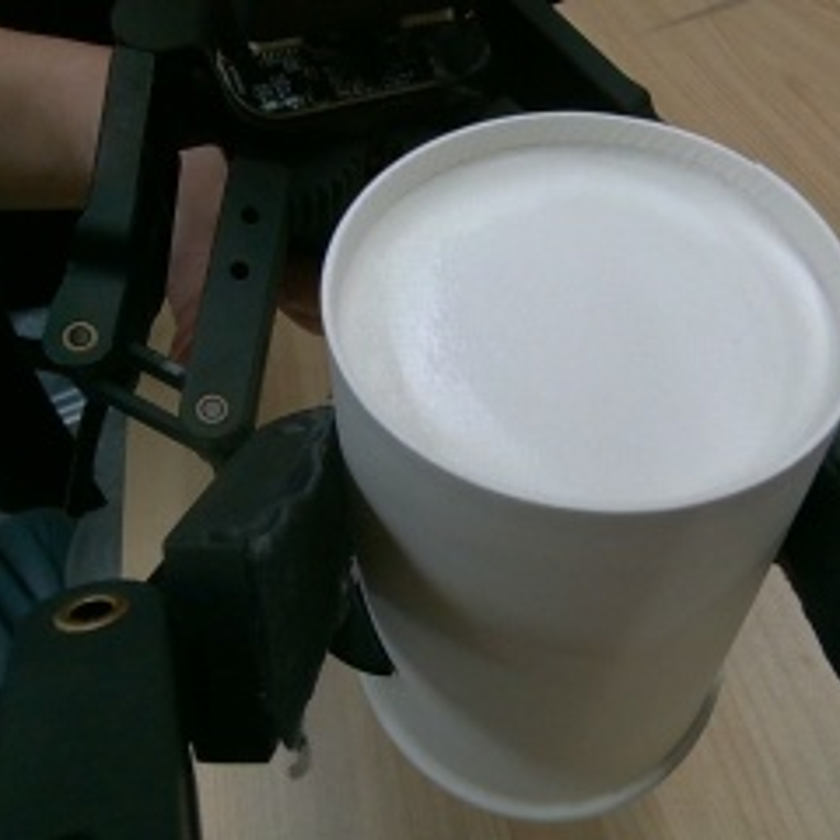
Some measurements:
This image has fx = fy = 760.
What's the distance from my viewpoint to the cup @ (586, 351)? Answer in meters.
0.076 m

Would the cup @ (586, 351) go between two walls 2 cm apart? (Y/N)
N

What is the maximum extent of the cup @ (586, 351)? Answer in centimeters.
9.6 cm

